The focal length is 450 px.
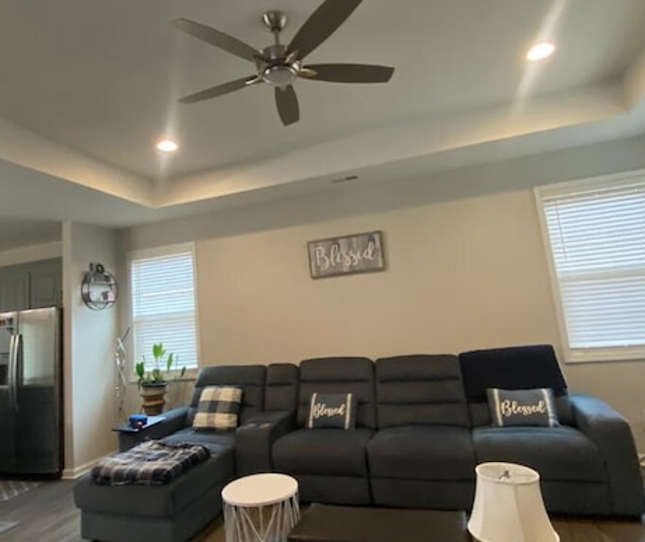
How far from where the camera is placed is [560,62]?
3.22 meters

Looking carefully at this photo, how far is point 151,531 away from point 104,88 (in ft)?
9.34

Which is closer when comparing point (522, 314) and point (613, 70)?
point (613, 70)

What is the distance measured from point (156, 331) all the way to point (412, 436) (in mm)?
3169

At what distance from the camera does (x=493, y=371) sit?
3.72 m

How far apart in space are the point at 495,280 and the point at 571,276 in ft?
1.94

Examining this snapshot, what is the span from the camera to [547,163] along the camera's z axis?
13.8 ft

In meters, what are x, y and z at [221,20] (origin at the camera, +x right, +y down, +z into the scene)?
(-0.55, -1.34, 2.37)

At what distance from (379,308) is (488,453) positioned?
1.68 meters

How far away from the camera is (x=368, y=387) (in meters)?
3.89

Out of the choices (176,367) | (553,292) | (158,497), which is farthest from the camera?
(176,367)

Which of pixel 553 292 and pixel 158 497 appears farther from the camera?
pixel 553 292

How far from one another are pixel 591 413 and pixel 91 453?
4546mm

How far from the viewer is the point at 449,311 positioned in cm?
425

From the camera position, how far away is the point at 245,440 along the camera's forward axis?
3.41 metres

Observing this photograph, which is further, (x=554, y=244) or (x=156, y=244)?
(x=156, y=244)

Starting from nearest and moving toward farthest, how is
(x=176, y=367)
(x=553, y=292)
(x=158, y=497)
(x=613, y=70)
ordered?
(x=158, y=497) < (x=613, y=70) < (x=553, y=292) < (x=176, y=367)

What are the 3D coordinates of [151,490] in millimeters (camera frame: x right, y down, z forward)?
(-1070, 1375, 2666)

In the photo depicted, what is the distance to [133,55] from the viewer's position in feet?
8.24

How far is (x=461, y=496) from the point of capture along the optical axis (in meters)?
3.05

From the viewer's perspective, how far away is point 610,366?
3.94 metres

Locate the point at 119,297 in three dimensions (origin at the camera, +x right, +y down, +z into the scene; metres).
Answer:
(-2.47, 0.33, 5.19)

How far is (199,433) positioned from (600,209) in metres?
3.97
